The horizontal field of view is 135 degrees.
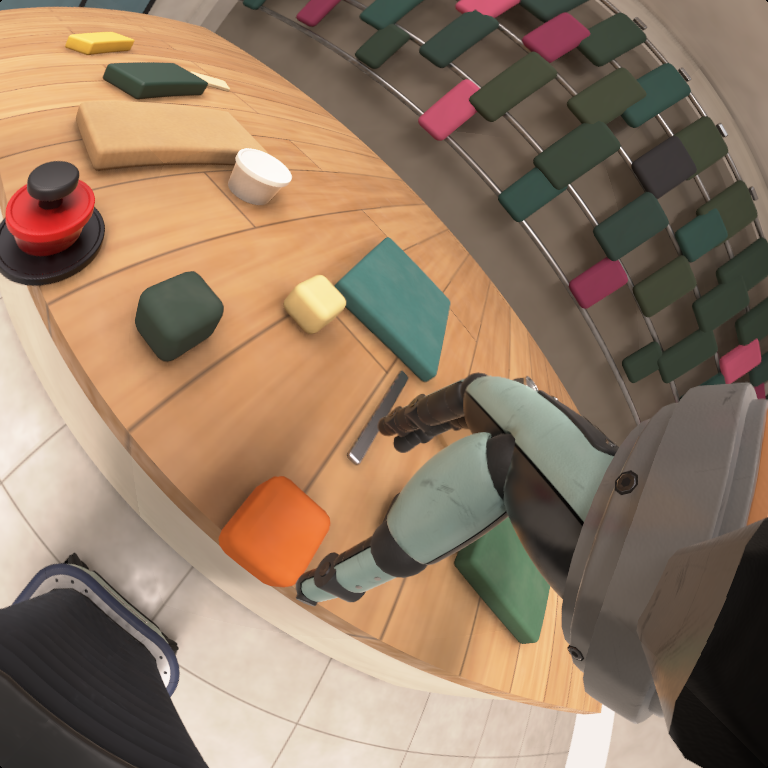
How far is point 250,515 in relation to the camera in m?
0.189

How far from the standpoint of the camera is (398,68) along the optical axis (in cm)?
140.1

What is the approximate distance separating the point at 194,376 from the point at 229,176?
1.213 feet

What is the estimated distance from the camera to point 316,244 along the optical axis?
0.480m

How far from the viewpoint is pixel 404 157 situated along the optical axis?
69.05 inches

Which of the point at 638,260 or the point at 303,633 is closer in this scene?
the point at 303,633

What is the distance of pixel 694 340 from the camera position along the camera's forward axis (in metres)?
1.381

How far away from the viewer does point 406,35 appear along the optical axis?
1.095 meters

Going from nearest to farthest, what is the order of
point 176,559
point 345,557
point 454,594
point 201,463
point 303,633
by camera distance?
1. point 345,557
2. point 201,463
3. point 454,594
4. point 303,633
5. point 176,559

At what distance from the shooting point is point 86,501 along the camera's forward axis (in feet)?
2.050

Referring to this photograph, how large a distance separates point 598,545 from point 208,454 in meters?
0.259

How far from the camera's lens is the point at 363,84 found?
1524 mm

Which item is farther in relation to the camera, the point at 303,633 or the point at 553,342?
the point at 553,342

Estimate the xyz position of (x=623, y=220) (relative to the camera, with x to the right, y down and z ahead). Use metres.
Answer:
(1.292, -0.882, 1.271)

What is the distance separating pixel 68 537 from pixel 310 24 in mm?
2865

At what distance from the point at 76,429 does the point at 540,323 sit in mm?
2417

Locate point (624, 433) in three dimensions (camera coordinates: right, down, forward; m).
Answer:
(1.983, 0.408, 2.163)

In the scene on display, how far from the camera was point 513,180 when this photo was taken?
1.612 m

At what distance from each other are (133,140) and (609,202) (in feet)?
7.300

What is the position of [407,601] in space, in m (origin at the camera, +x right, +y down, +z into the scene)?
(0.024, 0.224, 0.284)

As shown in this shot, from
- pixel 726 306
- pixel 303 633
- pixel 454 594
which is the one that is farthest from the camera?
pixel 726 306

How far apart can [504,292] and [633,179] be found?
1199mm

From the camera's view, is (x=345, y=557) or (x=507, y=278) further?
(x=507, y=278)
